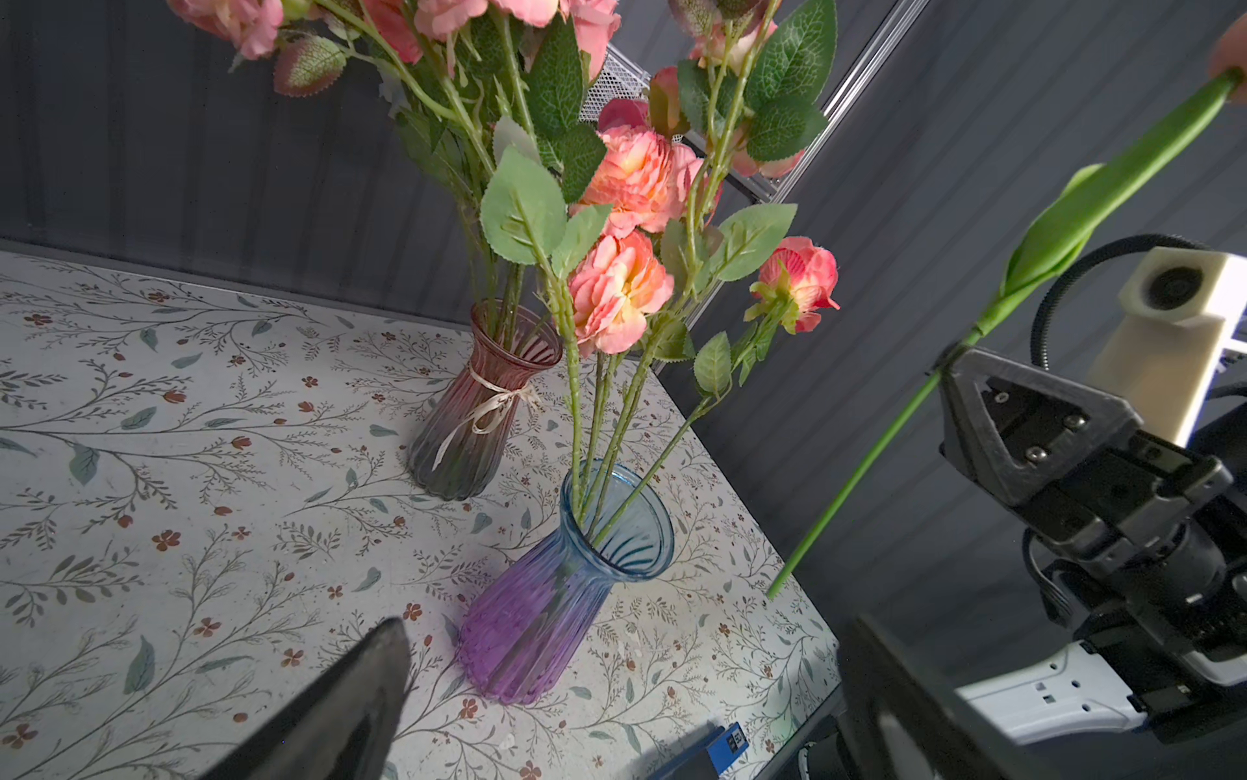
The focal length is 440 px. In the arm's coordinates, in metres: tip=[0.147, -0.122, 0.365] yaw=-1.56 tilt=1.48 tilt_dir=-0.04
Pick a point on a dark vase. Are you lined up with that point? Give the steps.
Dark vase: at (461, 440)
Where the gripper would land if lowered vertically: below the image
Error right in the image ≈ -0.045 m
Error up in the image ≈ 0.315 m
Image right, in the arm's axes = (cos(yaw), sin(yaw)) = (cos(-1.56), sin(-1.56)) = (0.011, -1.000)
Image up, in the arm's axes = (-sin(yaw), cos(yaw)) = (1.000, 0.011)
Move = error right × image right + error up × image up = -0.045 × (0.011, -1.000) + 0.315 × (1.000, 0.011) = (0.315, 0.048) m
New position = tip + move = (0.147, -0.122) + (0.315, 0.048) = (0.462, -0.074) m
Distance to move = √(0.315² + 0.048²) = 0.319 m
Lined up (within 0.02 m)? 0.319 ≥ 0.02, so no
